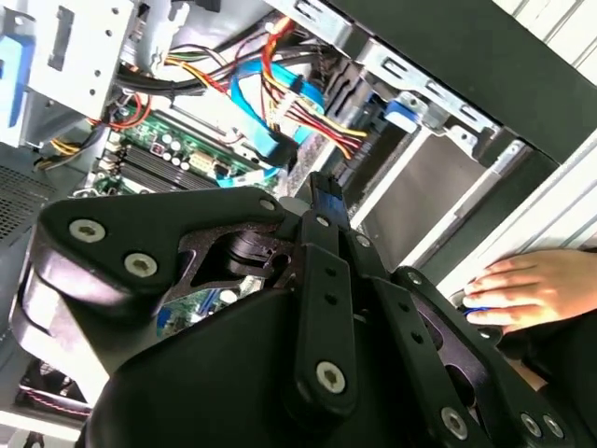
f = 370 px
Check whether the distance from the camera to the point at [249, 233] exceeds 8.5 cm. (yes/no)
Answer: Yes.
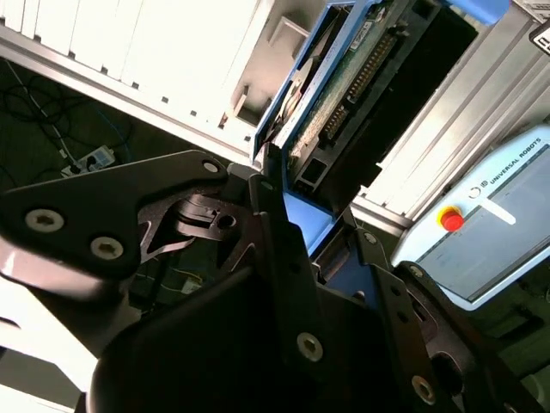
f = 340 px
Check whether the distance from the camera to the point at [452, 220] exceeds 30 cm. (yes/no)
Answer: Yes.
